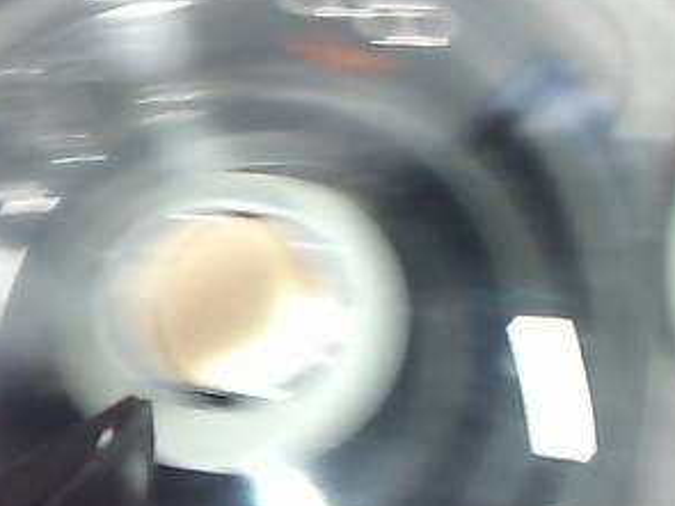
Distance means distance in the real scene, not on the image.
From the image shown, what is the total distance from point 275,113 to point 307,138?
0.016m

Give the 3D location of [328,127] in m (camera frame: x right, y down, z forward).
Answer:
(-0.004, -0.047, 0.387)

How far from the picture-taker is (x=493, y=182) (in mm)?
366

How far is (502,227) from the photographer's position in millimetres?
382

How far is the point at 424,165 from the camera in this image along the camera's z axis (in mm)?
389

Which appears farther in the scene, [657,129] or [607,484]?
[657,129]

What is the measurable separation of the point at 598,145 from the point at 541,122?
2.0cm

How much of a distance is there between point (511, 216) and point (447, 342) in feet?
0.186

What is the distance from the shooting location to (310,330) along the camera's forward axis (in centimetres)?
23.2

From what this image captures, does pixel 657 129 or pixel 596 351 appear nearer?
pixel 596 351

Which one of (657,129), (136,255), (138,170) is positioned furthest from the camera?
(657,129)

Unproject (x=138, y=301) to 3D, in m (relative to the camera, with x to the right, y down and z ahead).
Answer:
(-0.042, 0.010, 0.232)

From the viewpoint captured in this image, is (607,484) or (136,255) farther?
(607,484)

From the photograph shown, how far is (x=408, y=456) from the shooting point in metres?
0.383

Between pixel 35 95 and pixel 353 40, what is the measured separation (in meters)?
0.100

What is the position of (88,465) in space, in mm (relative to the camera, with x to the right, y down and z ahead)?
(-24, 21, 110)

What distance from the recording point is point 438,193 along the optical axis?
0.390m

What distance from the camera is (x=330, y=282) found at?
25.2 centimetres

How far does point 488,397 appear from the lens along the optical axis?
38.5 centimetres

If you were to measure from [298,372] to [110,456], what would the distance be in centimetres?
13.8

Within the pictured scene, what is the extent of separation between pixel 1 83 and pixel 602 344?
7.58 inches

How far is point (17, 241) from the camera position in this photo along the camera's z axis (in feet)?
1.206

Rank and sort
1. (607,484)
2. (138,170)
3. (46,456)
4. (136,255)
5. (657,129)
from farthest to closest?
(657,129), (138,170), (607,484), (136,255), (46,456)
